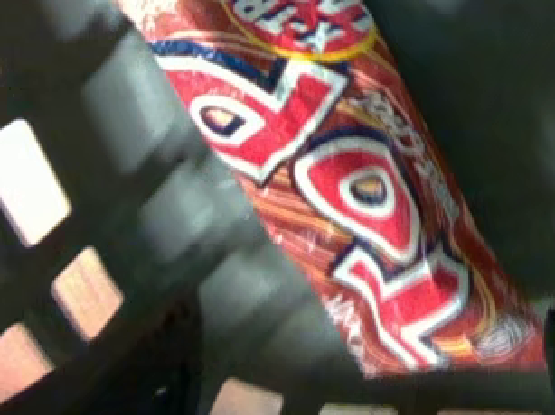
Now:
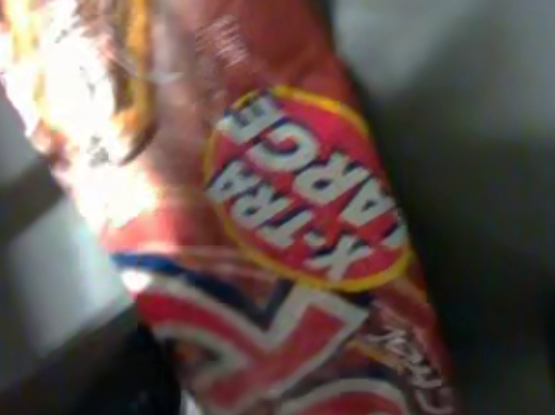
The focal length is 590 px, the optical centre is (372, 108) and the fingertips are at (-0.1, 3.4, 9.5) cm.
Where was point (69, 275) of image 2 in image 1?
[131, 110]
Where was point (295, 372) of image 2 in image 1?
[301, 128]
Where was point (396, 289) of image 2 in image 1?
[367, 59]
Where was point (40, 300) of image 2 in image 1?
[113, 131]
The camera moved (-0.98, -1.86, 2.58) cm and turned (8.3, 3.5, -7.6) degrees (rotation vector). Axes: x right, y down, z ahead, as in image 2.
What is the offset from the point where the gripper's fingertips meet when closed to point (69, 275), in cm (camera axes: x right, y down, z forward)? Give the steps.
Match in image 1: (131, 110)
Lens distortion: small
Corrected for the turn = (131, 110) rotated by (-8.3, -3.5, 7.6) degrees = (82, 161)
Parallax in y = 161 − 275 = -114 px
Pixels from centre = 161 − 108 = 53 px
Depth = (focal length × move down − pixels from centre × move ahead) / parallax = (590 × (-1.86) − 53 × 2.58) / (-114) = (-1097.4 − 136.74) / (-114) = -1234.14 / (-114) = 10.8 cm
Right of the camera = (x − centre x) × depth / focal length = (69 − 372) × 10.8 / 590 = -5.5 cm
Down from the camera = (y − centre y) × depth / focal length = (275 − 108) × 10.8 / 590 = 3.1 cm
Offset = (right, down, depth) − fingertips = (-5.5, 3.1, 10.8) − (-0.1, 3.4, 9.5) = (-5.4, -0.3, 1.3) cm
Between the fingers? no
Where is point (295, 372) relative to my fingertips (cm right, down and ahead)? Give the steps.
Match in image 1: (301, 128)
Lens distortion: small
Corrected for the turn = (301, 128) rotated by (-8.3, -3.5, 7.6) degrees = (255, 203)
Parallax in y = 203 − 372 = -169 px
Pixels from centre = 203 − 108 = 95 px
Depth = (focal length × move down − pixels from centre × move ahead) / parallax = (590 × (-1.86) − 95 × 2.58) / (-169) = (-1097.4 − 245.1) / (-169) = -1342.5 / (-169) = 7.9 cm
Right of the camera = (x − centre x) × depth / focal length = (295 − 372) × 7.9 / 590 = -1.0 cm
Down from the camera = (y − centre y) × depth / focal length = (372 − 108) × 7.9 / 590 = 3.5 cm
Offset = (right, down, depth) − fingertips = (-1.0, 3.5, 7.9) − (-0.1, 3.4, 9.5) = (-0.9, 0.1, -1.6) cm
Between the fingers? yes
